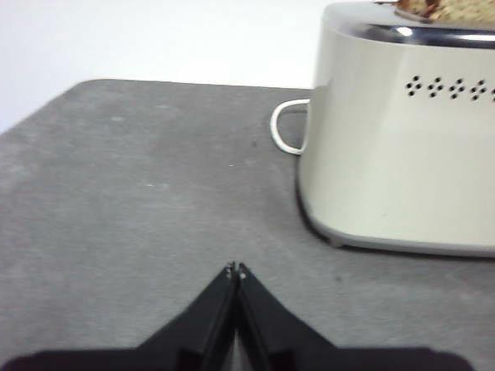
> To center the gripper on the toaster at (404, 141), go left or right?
right
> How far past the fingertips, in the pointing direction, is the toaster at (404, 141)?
15.9 centimeters
